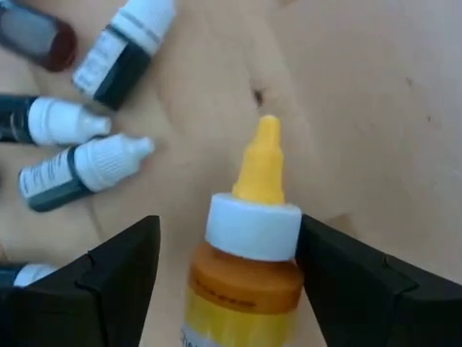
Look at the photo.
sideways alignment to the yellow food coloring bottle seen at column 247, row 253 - right by 0.003m
